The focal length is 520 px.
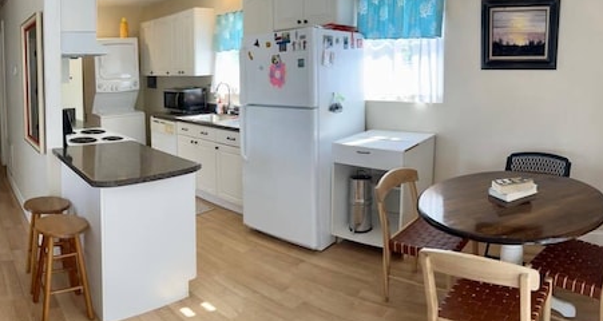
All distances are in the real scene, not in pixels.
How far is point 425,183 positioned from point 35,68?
3230 millimetres

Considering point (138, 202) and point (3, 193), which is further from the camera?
point (3, 193)

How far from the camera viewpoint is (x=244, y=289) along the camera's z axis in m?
3.34

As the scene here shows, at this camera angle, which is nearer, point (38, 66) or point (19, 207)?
point (38, 66)

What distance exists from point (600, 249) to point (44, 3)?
370 cm

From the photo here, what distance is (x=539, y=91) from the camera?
3.81 metres

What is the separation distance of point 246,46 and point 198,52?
2.09 m

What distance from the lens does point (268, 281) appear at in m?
3.47

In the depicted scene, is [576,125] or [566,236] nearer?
[566,236]

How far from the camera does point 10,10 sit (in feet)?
17.4

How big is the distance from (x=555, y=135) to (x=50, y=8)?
3614 mm

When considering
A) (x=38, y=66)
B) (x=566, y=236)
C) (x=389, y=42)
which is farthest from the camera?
(x=389, y=42)

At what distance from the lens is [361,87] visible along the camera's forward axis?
4370mm

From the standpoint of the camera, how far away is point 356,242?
4148 millimetres

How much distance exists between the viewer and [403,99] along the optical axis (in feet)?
14.1

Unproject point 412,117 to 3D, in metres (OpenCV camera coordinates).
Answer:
(0.90, -0.35, 4.28)

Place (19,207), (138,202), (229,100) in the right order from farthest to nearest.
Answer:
(229,100) > (19,207) > (138,202)

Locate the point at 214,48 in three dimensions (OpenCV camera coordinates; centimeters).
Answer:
(-105, -135, 619)

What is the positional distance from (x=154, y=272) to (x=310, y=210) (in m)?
1.35

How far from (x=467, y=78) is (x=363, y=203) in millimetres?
1238

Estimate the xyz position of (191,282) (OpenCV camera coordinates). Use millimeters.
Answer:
(-729, 812, 3392)

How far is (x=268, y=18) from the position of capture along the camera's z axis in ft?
15.4

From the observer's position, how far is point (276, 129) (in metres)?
4.04
